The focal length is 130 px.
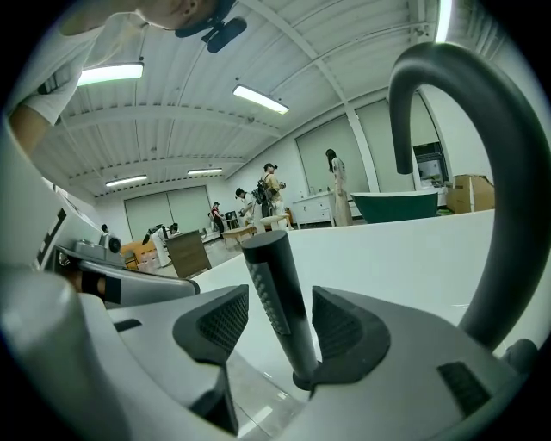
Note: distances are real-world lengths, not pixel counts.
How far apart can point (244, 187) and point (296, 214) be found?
2.837 meters

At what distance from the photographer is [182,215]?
4590mm

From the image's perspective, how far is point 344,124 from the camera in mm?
2551

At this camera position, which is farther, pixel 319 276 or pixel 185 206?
pixel 185 206

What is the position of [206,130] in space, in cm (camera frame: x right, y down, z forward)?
(-164.1, -208.7, 243.7)

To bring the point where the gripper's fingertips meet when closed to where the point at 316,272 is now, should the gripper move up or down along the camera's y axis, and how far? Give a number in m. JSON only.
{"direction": "down", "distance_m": 0.131}

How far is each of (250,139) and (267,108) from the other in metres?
1.317

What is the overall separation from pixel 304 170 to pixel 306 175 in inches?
6.89

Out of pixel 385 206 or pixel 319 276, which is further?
pixel 385 206

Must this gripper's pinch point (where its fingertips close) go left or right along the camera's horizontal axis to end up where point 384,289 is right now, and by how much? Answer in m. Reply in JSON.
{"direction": "right", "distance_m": 0.286}

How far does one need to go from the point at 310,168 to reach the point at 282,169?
898mm

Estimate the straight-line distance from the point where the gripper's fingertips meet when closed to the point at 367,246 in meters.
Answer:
0.509

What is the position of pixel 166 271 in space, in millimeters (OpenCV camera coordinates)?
(-2683, 1243, 2476)

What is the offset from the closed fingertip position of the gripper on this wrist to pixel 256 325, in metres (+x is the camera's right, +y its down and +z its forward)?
(-0.037, 0.177, 0.132)

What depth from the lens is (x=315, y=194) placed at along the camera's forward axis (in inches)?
138.96

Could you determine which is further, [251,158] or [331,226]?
[251,158]

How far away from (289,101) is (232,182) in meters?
4.234

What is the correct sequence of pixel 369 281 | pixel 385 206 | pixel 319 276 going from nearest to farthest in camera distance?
1. pixel 369 281
2. pixel 319 276
3. pixel 385 206

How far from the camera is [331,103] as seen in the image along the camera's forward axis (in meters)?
2.293

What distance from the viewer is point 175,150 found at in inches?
103.70

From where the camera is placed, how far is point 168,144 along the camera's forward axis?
225.0 cm

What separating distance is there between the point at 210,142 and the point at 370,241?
3.995m

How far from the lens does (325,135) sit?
9.594ft

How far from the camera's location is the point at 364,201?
1570mm

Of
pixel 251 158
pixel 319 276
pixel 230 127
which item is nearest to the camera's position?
pixel 319 276

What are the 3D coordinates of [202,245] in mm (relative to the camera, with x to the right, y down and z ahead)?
(-1049, 345, 1675)

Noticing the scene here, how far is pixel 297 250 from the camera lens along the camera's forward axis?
62.9cm
